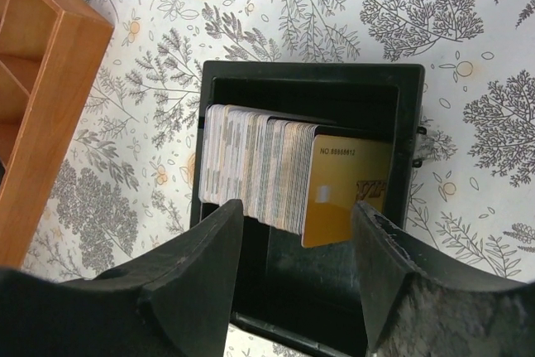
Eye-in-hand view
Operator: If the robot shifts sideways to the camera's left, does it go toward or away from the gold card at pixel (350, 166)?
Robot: away from
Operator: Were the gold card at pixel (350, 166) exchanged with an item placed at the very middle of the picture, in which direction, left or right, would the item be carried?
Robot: right
